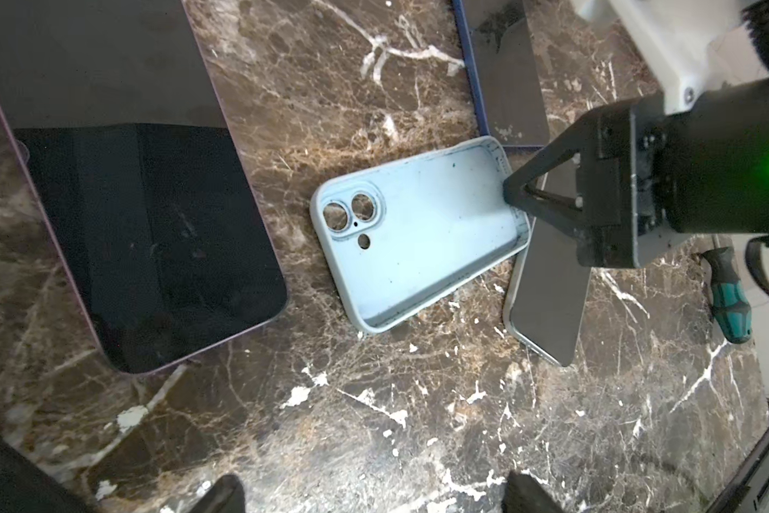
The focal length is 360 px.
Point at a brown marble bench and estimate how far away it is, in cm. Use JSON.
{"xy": [366, 415], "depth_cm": 18.2}
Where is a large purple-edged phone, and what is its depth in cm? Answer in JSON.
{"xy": [129, 190], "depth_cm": 13.6}
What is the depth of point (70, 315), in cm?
12.9
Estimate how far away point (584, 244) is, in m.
0.176
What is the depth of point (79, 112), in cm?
13.0
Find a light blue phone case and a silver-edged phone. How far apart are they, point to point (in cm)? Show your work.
Light blue phone case: at (421, 235), depth: about 21.2 cm
Silver-edged phone: at (549, 297), depth: about 25.5 cm
Difference across the image: about 10.1 cm
Depth difference = 25.5 - 21.2 = 4.3 cm
Total distance = sqrt(difference across the image^2 + depth difference^2) = sqrt(10.1^2 + 4.3^2) = 11.0 cm
